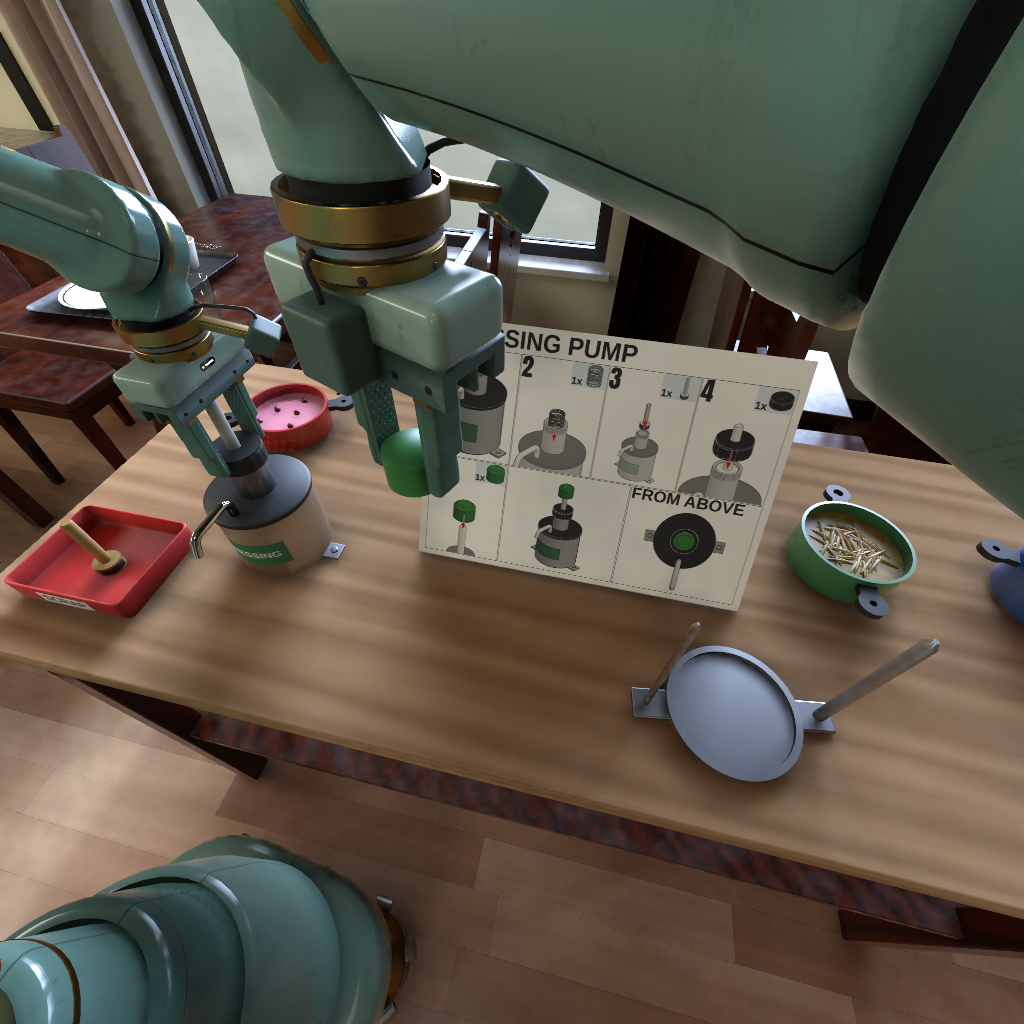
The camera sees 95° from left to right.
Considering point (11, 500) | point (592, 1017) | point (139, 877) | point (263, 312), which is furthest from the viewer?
point (11, 500)

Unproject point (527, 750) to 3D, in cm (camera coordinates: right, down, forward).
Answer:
(1.6, 24.5, 47.9)

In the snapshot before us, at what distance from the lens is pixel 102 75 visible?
5.899ft

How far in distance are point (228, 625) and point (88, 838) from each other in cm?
102.0

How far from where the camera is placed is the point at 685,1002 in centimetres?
91.8

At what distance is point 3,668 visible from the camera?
132.8 cm

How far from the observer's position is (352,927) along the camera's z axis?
2.588 ft

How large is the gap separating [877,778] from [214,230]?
2118mm

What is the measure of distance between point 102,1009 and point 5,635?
1.319 ft

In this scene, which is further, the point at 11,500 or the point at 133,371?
the point at 11,500

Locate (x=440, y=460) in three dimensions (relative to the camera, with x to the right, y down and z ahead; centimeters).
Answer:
(-4.1, -2.9, 26.5)

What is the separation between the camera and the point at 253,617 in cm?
57.1

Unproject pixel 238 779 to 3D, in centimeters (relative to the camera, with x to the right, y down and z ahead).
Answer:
(-68.0, 66.5, 115.7)

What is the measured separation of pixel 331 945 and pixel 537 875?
47.3cm

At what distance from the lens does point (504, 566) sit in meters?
0.620

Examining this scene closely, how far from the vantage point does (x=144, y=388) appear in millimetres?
391

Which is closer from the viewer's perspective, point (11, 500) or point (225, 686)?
point (225, 686)

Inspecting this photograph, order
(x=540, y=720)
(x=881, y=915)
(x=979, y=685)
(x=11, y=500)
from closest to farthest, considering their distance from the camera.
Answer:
1. (x=540, y=720)
2. (x=979, y=685)
3. (x=881, y=915)
4. (x=11, y=500)

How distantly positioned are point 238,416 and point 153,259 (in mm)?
191

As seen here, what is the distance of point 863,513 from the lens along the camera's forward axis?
63.8 cm

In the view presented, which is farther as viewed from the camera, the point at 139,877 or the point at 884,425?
the point at 884,425

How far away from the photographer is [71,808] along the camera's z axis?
1111 millimetres

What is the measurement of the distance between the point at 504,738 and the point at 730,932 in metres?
0.951
